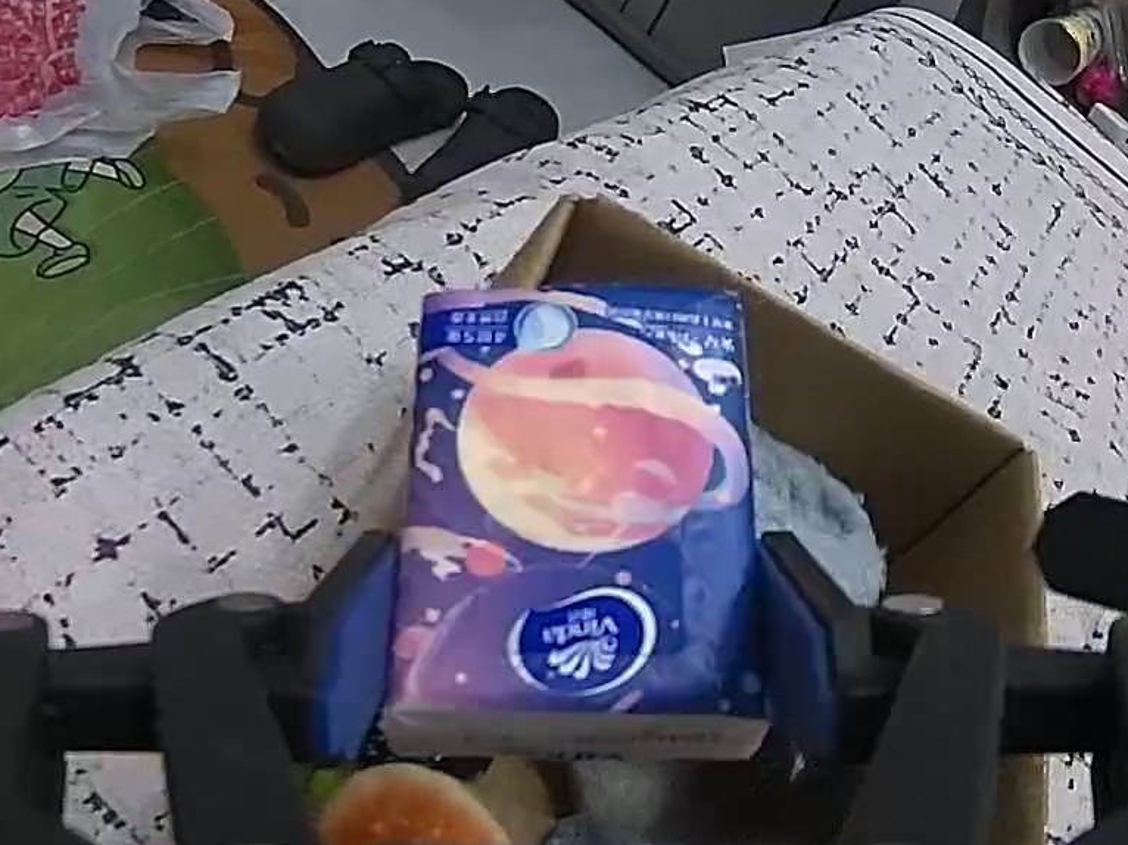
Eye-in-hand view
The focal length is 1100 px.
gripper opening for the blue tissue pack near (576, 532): 1.9 inches
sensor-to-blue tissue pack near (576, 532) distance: 5.8 inches
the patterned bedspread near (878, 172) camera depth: 22.1 inches
